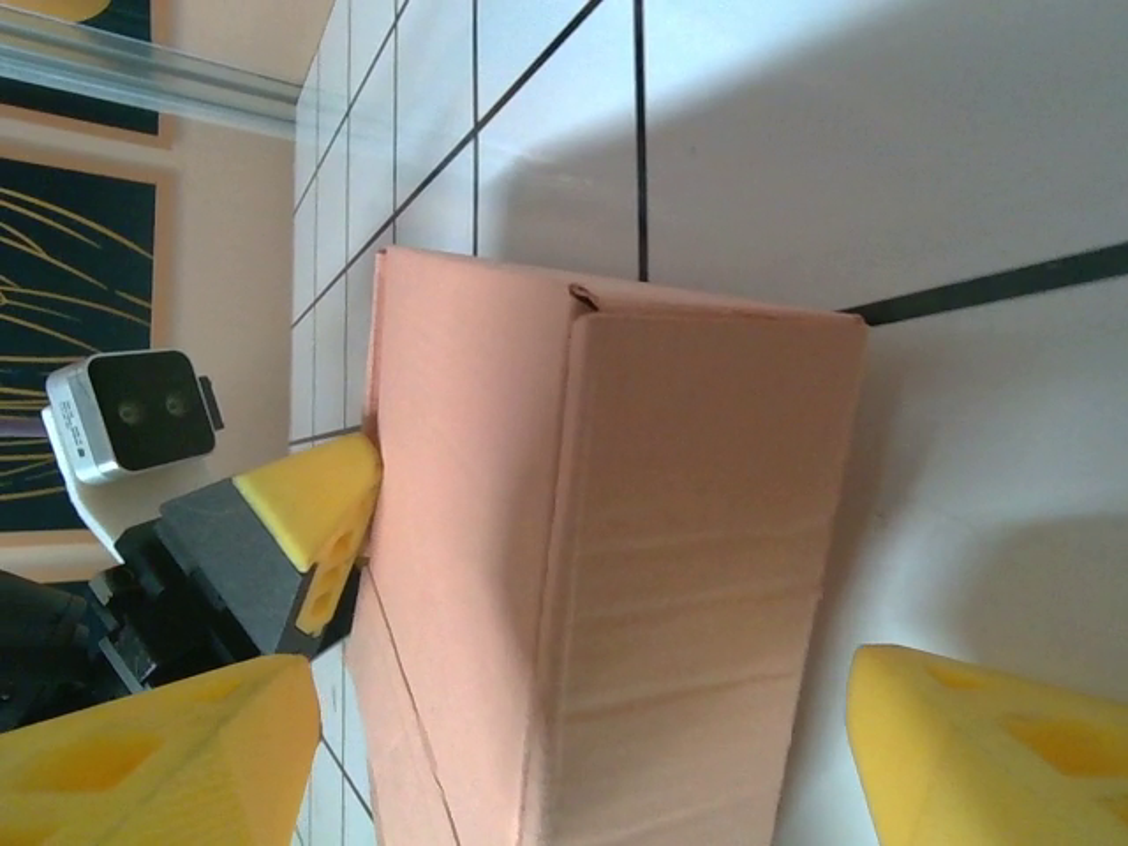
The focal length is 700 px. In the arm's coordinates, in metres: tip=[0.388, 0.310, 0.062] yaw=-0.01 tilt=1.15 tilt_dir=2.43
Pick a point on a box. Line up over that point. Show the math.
Box: at (670, 564)
Spot straight below the gripper: (578, 687)
Offset right in the picture ≈ 0.011 m
Offset up in the picture ≈ 0.016 m
Picture right, in the arm's axes = (cos(yaw), sin(yaw)) = (cos(-0.01), sin(-0.01)) = (1.000, -0.010)
Picture up, in the arm's axes = (-sin(yaw), cos(yaw)) = (0.010, 1.000)
Move = offset right × picture right + offset up × picture up = 0.011 × (1.000, -0.010) + 0.016 × (0.010, 1.000) = (0.011, 0.016) m
Goal = tip + move = (0.388, 0.310) + (0.011, 0.016) = (0.399, 0.326) m
Distance to move = √(0.011² + 0.016²) = 0.019 m
Lined up before the move (within 0.02 m)? 0.019 < 0.02, so yes
